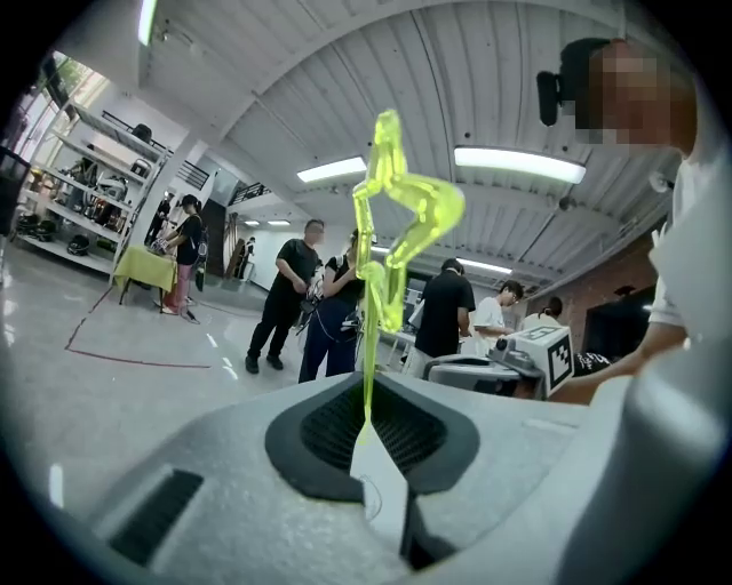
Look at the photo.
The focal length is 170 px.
what is distance of the yellow-green star stick near (394, 217) to the camera
Report lengths in centimeters. Leave out the unit.
356
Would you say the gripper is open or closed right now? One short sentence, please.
The gripper looks closed, with something thin held at its tip.
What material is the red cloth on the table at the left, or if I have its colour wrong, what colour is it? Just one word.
Yellow
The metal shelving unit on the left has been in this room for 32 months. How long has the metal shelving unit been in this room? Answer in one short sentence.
It has been in this room for 32 months.
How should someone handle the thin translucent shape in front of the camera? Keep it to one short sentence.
Hold it gently by its thin stem so the delicate outline doesn't bend or snap.
